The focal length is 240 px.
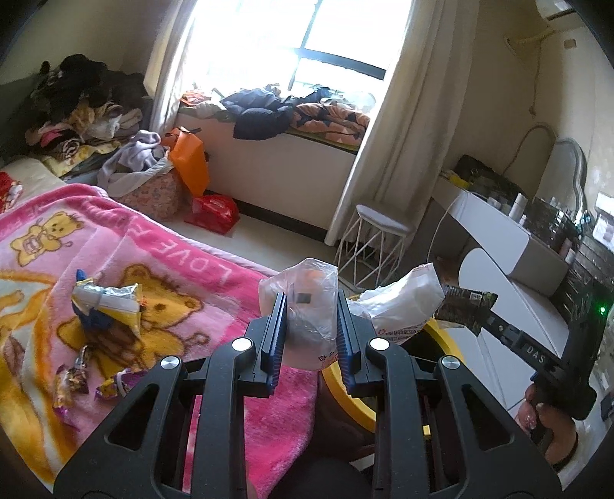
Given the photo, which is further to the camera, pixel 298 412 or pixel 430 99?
pixel 430 99

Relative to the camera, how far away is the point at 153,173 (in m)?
1.10

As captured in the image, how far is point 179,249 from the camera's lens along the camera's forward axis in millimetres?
392

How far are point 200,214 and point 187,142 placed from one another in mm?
474

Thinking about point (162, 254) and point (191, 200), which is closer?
point (162, 254)

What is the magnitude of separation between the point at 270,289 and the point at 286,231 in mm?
1543

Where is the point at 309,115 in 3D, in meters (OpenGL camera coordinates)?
(0.012, 0.800, -1.314)

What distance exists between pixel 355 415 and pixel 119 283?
37.9cm

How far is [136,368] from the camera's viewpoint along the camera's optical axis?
19.4 cm

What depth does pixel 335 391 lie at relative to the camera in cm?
23.1

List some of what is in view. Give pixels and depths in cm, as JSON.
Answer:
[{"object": "crumpled plastic bag", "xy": [307, 307], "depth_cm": 11.0}]

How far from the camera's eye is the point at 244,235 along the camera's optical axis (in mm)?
1473

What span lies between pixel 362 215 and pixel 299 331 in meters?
1.08

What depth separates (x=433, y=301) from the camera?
0.13m

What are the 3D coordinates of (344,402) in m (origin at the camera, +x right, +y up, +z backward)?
(0.042, -0.177, -0.219)

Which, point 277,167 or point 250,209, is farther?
point 250,209

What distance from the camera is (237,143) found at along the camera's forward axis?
1.46 meters

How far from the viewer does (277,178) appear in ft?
5.01
